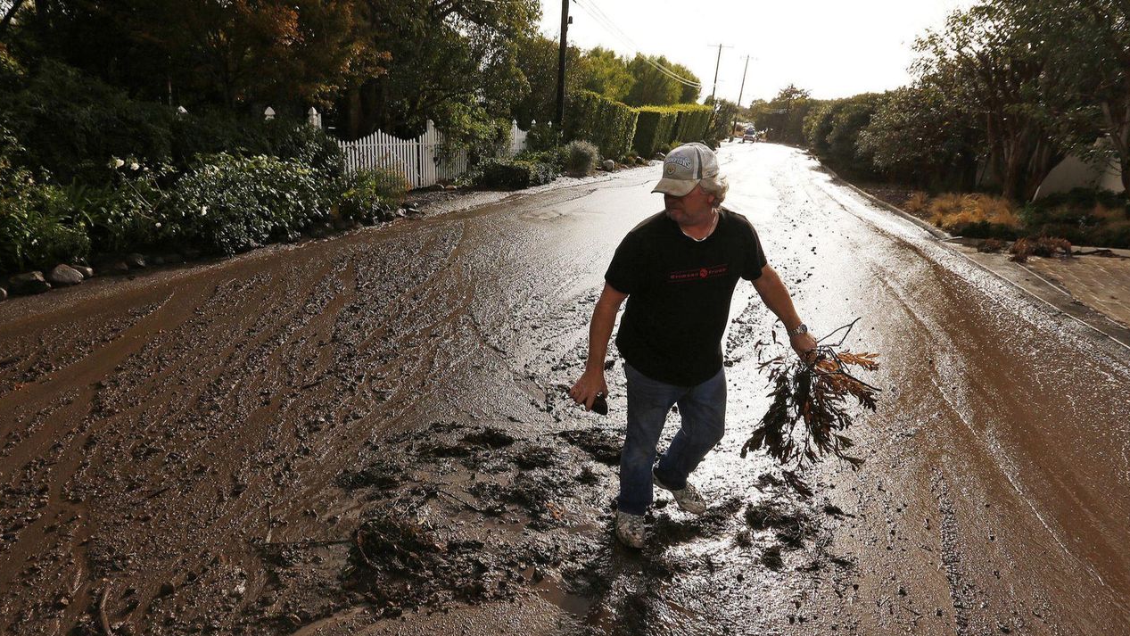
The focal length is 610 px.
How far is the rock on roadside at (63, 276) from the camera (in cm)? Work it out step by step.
Opposite edges: (46, 278), (84, 276)
Physical size ≈ 39.5 cm
Size in pixels = √((84 − 46)² + (278 − 276)²) = 38 px
Distance = focal length × physical size / size in pixels = 610 × 39.5 / 38 = 634.1 cm
